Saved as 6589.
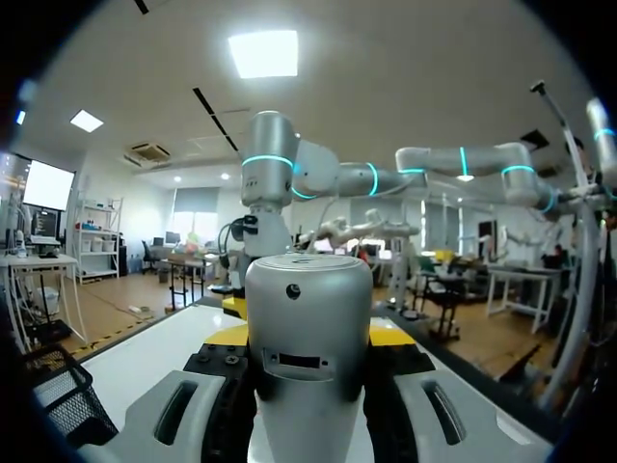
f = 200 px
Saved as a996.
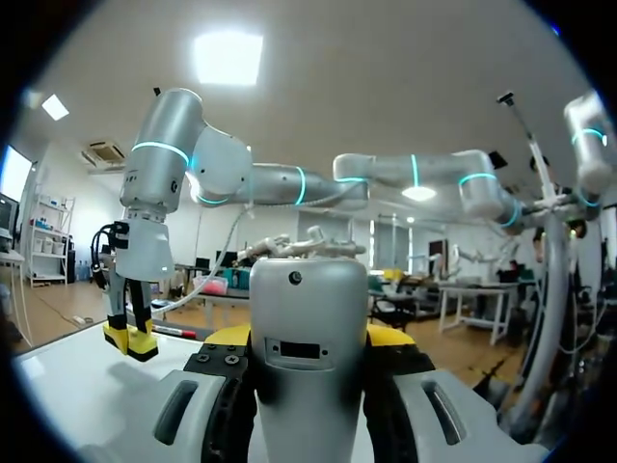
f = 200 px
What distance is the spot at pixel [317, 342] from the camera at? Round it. 7 cm
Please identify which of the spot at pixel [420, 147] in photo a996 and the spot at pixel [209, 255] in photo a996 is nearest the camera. The spot at pixel [420, 147] in photo a996
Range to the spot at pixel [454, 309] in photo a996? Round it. 360 cm
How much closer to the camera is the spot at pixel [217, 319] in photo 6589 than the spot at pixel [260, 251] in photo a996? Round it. 106 cm
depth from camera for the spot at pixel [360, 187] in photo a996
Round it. 53 cm
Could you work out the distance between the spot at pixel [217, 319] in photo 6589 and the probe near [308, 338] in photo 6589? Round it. 50 cm
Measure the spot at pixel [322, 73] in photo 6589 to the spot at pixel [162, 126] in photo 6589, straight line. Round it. 243 cm
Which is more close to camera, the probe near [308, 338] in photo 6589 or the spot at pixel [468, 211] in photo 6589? The probe near [308, 338] in photo 6589
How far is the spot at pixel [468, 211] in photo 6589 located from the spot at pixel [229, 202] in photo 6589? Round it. 608 cm
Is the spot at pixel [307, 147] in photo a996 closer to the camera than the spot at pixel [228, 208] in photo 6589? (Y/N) Y
